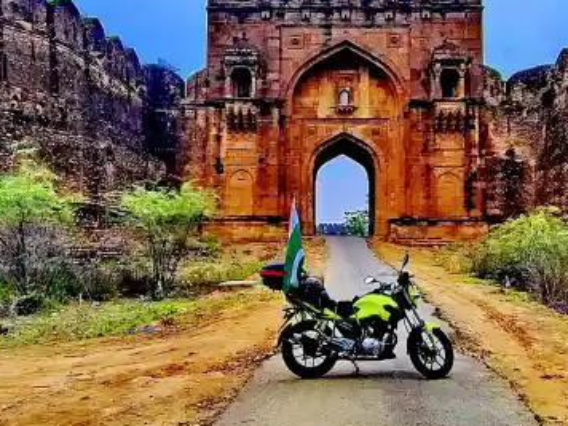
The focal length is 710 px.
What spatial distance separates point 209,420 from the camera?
441 centimetres

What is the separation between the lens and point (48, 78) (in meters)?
17.1

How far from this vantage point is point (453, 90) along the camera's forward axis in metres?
20.2

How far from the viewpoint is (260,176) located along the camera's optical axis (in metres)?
20.0

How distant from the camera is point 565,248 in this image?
1205 cm

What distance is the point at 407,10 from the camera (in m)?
20.5

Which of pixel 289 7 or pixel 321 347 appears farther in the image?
pixel 289 7

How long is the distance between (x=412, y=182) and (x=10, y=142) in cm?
1054

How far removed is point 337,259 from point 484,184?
19.5 feet

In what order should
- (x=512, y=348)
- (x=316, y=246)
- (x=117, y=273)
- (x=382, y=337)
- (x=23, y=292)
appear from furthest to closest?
(x=316, y=246) > (x=117, y=273) > (x=23, y=292) > (x=512, y=348) > (x=382, y=337)

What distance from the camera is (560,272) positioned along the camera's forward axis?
37.0 feet

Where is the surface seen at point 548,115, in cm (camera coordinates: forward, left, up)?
(1999, -761, 280)

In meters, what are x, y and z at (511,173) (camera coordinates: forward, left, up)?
(19.98, -6.52, 1.14)

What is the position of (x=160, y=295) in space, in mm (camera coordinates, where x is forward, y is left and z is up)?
(12338, 2106, -1421)

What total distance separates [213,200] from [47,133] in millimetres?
4161

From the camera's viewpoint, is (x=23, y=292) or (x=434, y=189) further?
(x=434, y=189)

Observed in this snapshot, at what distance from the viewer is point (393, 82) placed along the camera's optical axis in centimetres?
2034

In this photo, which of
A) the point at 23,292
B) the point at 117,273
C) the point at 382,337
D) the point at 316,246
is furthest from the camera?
the point at 316,246

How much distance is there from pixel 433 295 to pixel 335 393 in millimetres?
6363

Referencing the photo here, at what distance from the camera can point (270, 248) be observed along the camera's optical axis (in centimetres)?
1844

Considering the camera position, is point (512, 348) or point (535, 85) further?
point (535, 85)

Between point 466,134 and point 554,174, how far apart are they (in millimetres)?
2658

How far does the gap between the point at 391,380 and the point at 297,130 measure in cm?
1566
